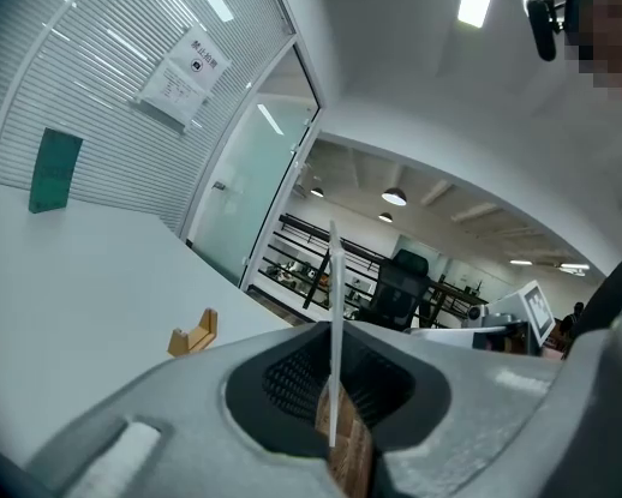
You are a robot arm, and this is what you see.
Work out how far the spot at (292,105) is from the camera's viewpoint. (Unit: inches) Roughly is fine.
75

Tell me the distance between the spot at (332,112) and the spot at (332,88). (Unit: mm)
317

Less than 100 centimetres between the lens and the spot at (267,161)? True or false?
False

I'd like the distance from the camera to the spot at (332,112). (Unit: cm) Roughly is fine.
197

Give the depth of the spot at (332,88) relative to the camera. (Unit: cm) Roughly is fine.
169

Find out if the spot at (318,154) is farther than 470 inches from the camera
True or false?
False

